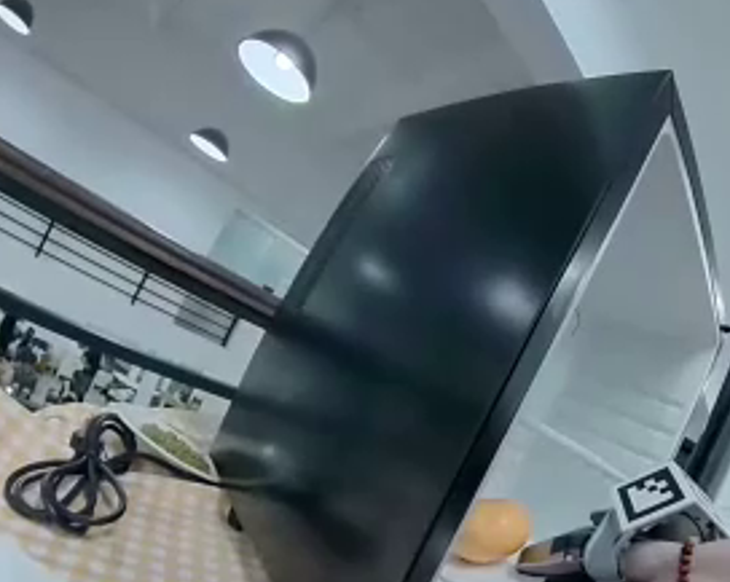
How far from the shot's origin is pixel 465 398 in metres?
0.216

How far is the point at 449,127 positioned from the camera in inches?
16.22

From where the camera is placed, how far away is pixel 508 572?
317 mm

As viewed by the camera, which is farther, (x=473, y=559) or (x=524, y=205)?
(x=473, y=559)

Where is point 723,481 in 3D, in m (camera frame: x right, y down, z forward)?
(0.440, 0.227, 0.334)

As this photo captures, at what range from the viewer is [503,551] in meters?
0.328

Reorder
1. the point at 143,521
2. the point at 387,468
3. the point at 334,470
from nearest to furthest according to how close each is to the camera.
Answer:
the point at 387,468 < the point at 334,470 < the point at 143,521

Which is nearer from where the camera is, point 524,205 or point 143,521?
point 524,205

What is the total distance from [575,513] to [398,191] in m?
0.470

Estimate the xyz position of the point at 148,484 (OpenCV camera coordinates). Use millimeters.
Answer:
(-225, 174, 380)

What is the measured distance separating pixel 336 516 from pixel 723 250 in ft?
12.228

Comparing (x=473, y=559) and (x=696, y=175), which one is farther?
(x=473, y=559)

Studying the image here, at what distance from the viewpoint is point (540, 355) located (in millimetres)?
208

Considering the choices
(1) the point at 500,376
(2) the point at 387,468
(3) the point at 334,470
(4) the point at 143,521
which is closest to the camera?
(1) the point at 500,376

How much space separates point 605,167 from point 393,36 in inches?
129.87

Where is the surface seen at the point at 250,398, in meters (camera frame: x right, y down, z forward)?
(-0.125, 0.109, 0.441)

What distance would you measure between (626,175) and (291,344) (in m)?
0.331

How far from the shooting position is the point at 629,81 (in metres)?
0.255

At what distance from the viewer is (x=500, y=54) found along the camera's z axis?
102.85 inches

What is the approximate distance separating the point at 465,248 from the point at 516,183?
60 millimetres

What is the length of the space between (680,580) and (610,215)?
265 millimetres

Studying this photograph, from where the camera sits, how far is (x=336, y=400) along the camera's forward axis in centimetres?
31.0

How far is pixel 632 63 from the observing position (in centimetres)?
145.8
